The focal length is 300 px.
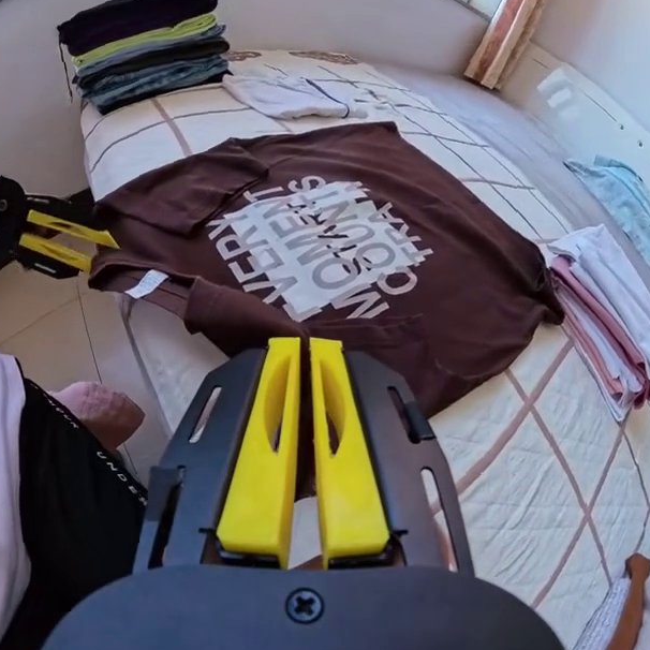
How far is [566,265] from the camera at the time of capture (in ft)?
1.304

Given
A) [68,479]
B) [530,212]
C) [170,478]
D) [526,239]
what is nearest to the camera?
[170,478]

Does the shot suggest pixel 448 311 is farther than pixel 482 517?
Yes

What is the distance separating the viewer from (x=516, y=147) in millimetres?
917

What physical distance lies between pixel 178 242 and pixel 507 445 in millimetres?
445

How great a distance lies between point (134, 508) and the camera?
23.1 cm

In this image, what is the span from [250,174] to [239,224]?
0.103m

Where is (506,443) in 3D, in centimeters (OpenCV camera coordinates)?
(20.5, 12.2, 28.1)

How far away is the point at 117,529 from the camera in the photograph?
199 millimetres

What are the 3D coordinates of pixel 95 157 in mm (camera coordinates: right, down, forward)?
(-452, -369, 464)

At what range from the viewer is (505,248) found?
450mm

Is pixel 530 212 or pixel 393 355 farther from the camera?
pixel 530 212

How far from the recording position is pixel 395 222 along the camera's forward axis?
0.417 metres

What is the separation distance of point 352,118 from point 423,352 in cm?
58.7

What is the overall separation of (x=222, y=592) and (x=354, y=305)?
0.296m

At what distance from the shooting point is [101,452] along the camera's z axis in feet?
0.885

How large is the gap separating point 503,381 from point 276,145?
1.589 ft

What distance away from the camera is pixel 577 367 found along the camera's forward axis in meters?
0.381

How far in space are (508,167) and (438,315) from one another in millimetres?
721

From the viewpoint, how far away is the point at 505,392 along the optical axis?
31.7 cm

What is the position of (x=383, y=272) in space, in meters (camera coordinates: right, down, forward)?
(0.069, -0.063, 0.355)

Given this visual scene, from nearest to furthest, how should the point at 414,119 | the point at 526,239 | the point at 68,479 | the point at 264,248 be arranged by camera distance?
the point at 68,479, the point at 264,248, the point at 526,239, the point at 414,119

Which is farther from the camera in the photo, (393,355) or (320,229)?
(320,229)
